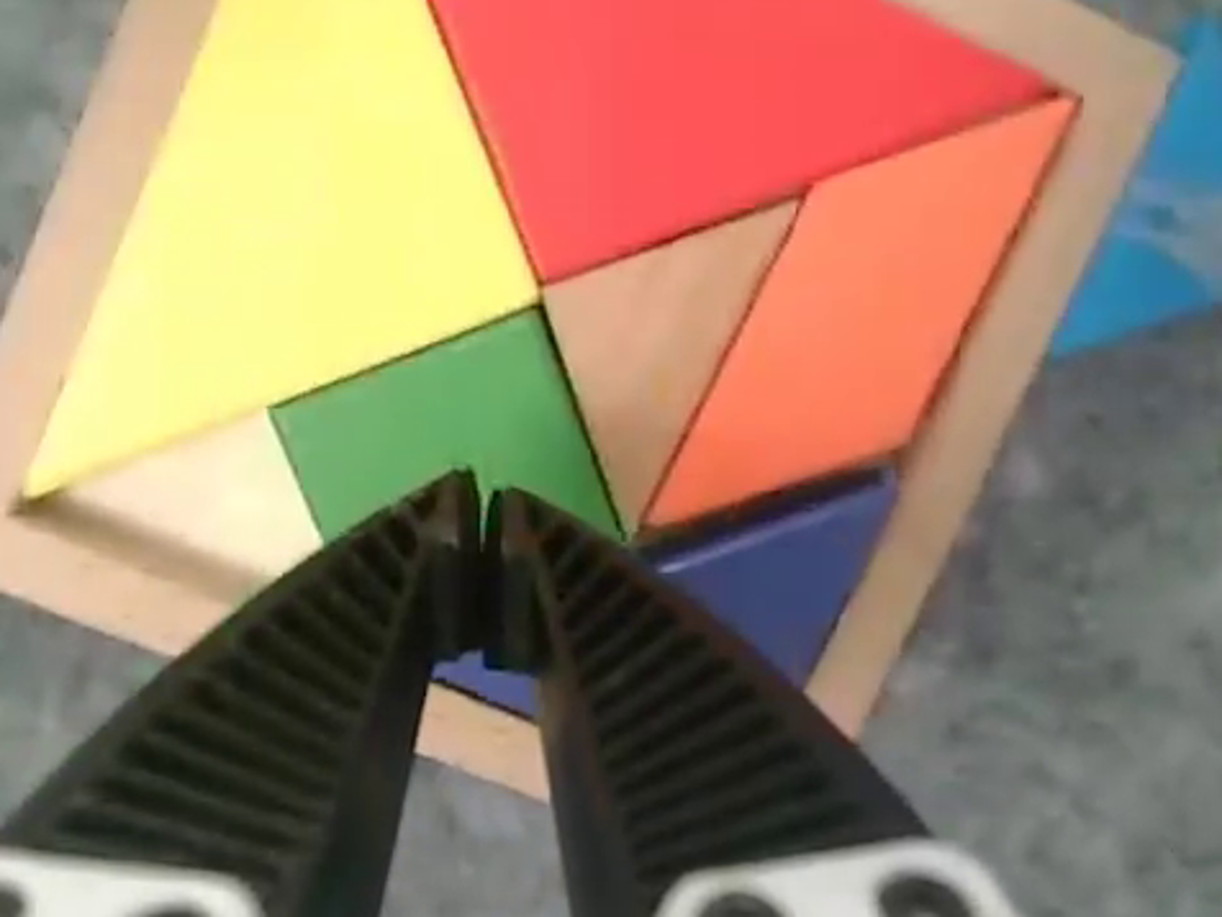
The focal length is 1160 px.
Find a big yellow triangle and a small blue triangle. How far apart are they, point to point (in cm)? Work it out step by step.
Big yellow triangle: pixel (319, 235), depth: about 14.4 cm
Small blue triangle: pixel (1202, 152), depth: about 15.2 cm
Gap in the image plane: about 11.3 cm
Depth gap = 15.2 - 14.4 = 0.8 cm
Total distance = sqrt(gap in the image plane^2 + depth gap^2) = sqrt(11.3^2 + 0.8^2) = 11.3 cm
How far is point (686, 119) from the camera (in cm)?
14.4
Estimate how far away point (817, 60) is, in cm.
14.4
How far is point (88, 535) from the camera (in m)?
0.15
